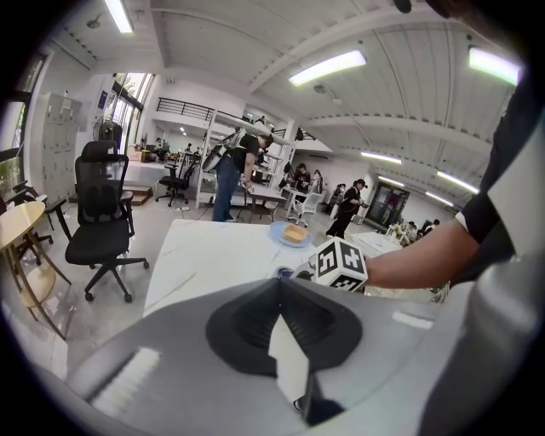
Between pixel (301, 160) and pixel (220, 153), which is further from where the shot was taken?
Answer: pixel (301, 160)
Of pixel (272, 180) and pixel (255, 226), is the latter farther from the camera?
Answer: no
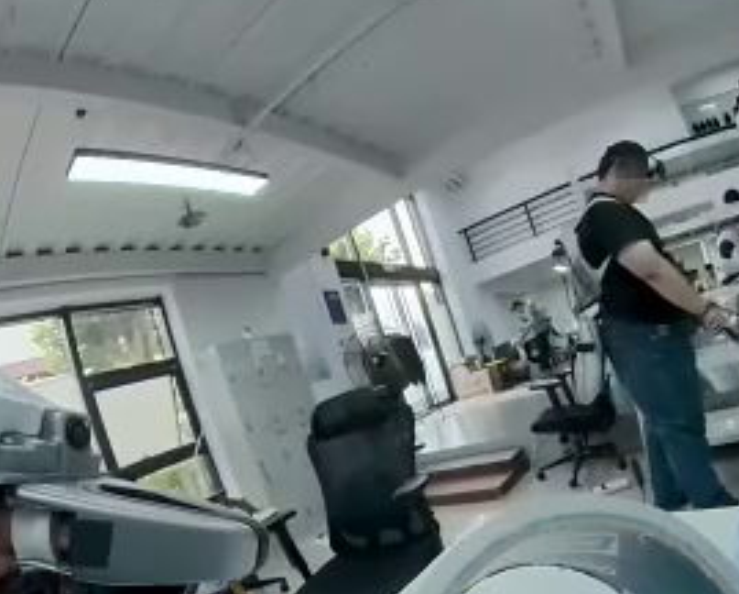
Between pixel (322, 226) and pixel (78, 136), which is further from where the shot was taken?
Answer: pixel (322, 226)
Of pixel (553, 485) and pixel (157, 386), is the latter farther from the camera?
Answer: yes
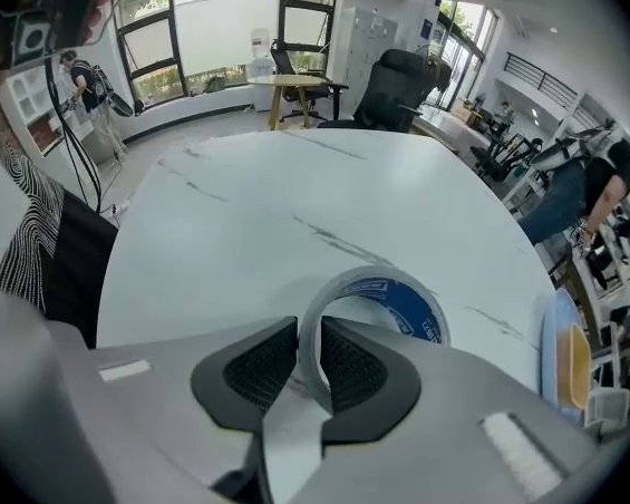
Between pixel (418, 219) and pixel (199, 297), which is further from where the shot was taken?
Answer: pixel (418, 219)
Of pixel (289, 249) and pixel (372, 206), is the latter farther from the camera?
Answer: yes
